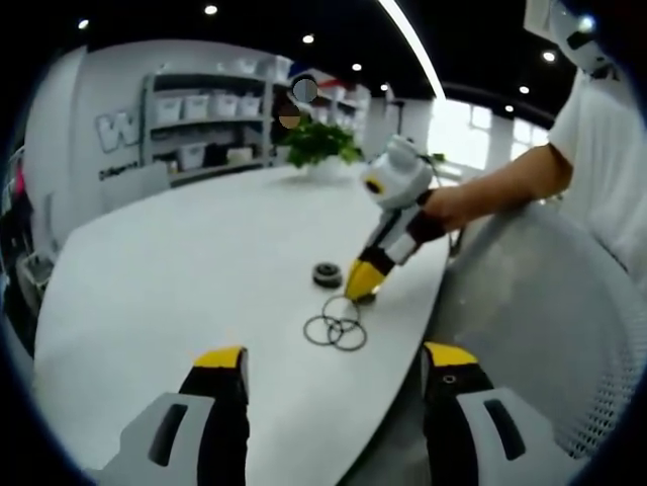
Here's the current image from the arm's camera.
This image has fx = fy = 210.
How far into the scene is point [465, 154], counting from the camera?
12.5 ft
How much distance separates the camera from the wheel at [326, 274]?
1.0 ft
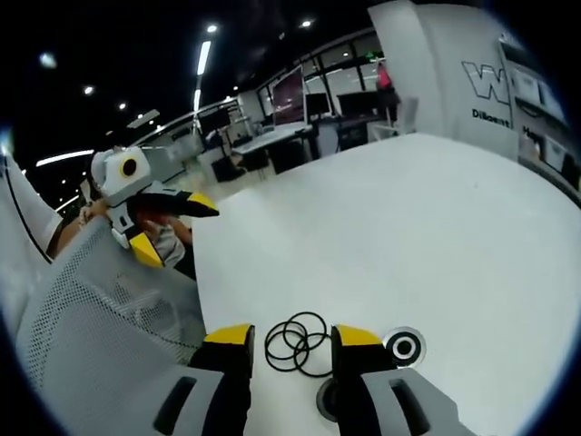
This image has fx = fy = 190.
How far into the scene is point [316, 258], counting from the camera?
0.8 ft
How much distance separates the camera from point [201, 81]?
9.4 ft
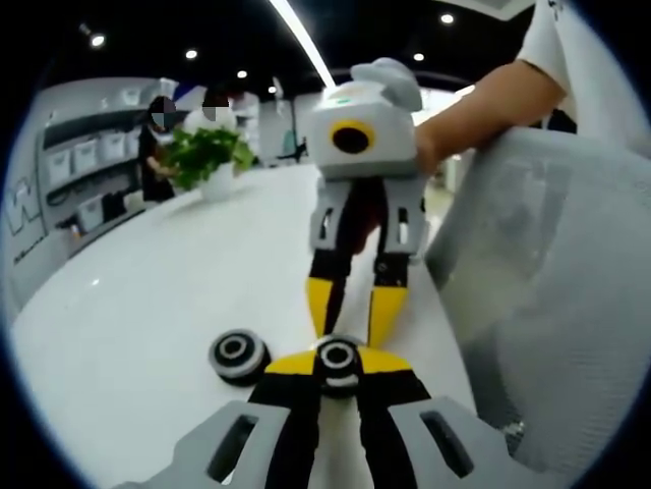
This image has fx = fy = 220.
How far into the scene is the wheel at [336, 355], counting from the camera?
0.4 ft
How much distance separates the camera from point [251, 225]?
1.3 ft
